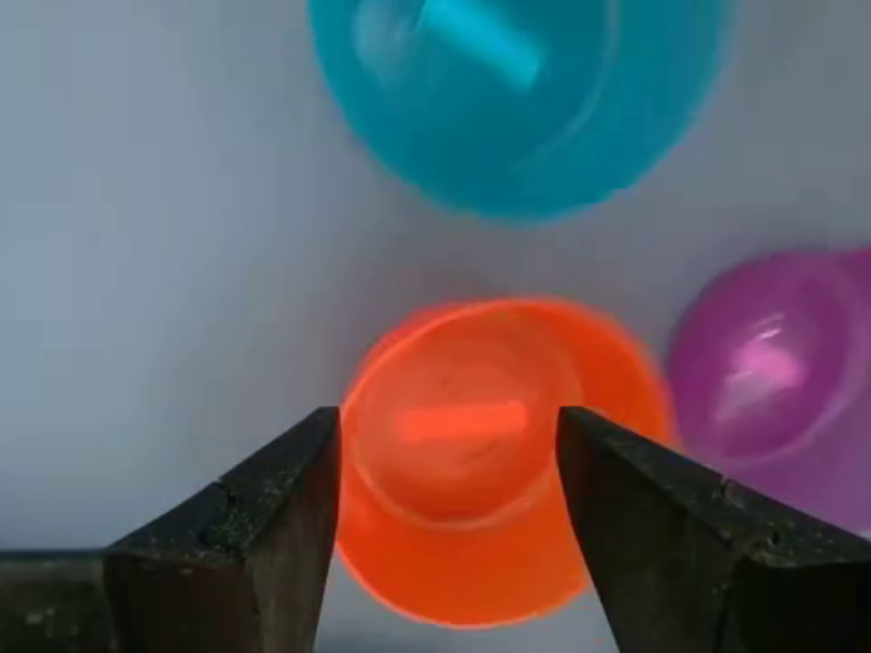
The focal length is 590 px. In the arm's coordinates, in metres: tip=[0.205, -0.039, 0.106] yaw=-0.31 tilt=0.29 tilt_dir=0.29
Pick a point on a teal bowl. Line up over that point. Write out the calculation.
Teal bowl: at (519, 100)
Where the gripper would land: (348, 328)
Offset right in the picture ≈ 0.064 m
Offset up in the picture ≈ 0.083 m
Picture right, in the arm's axes = (cos(yaw), sin(yaw)) = (cos(-0.31), sin(-0.31)) = (0.952, -0.305)
Picture up, in the arm's axes = (-sin(yaw), cos(yaw)) = (0.305, 0.952)
Move = offset right × picture right + offset up × picture up = 0.064 × (0.952, -0.305) + 0.083 × (0.305, 0.952) = (0.086, 0.059) m
New position = tip + move = (0.205, -0.039) + (0.086, 0.059) = (0.291, 0.020) m
Distance to move = √(0.086² + 0.059²) = 0.104 m
Lined up before moving (within 0.02 m)? 0.104 ≥ 0.02, so no
